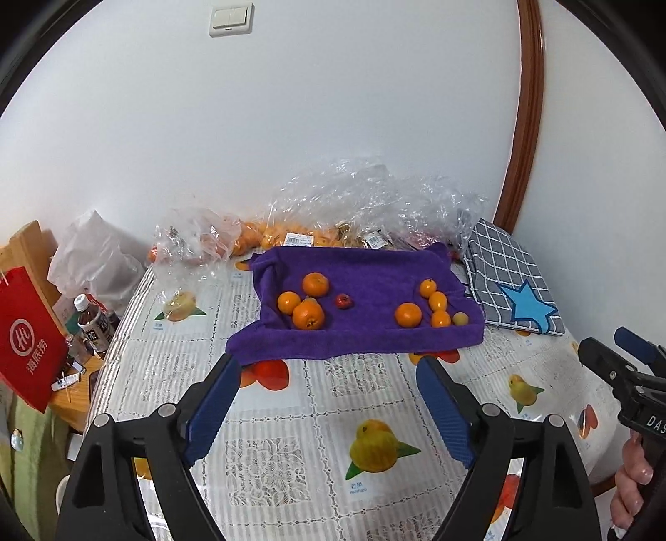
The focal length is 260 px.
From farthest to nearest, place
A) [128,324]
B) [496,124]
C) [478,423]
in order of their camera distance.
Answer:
[496,124]
[128,324]
[478,423]

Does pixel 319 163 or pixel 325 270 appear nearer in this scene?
pixel 325 270

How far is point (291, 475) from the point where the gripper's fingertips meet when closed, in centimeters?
16.7

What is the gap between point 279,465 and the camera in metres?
0.207

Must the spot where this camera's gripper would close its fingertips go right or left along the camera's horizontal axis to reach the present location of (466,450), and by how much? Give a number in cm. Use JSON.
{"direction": "right", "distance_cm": 4.2}

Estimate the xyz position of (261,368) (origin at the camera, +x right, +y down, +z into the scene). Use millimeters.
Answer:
(-84, 100, 300)

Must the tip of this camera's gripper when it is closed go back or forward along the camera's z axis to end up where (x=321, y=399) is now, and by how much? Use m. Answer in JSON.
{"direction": "forward", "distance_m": 0.146}

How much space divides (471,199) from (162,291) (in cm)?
66.5

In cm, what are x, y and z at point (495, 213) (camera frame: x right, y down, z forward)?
(54.7, -24.8, 68.9)

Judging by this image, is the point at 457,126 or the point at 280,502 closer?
the point at 280,502

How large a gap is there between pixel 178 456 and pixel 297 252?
0.431 metres

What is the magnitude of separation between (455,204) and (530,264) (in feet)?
0.907

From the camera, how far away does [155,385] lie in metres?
0.253

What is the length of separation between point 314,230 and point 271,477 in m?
0.445

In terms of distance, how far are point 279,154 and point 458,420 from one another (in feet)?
1.850

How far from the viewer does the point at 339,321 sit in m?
0.373

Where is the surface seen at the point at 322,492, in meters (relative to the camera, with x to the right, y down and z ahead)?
(-0.006, 0.195, 0.188)

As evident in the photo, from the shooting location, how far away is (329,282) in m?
0.410

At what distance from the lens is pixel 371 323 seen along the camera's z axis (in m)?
0.376

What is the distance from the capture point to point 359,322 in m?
0.375

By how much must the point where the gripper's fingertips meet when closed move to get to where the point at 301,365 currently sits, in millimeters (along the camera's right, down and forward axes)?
(-35, 62, 183)

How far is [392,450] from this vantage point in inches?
8.99

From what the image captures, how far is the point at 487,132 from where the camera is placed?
0.519m

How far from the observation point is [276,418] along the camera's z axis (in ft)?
0.825

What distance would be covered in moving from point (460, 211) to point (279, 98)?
1.468 feet

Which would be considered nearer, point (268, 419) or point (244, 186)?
point (268, 419)

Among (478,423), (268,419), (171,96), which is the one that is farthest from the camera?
(171,96)
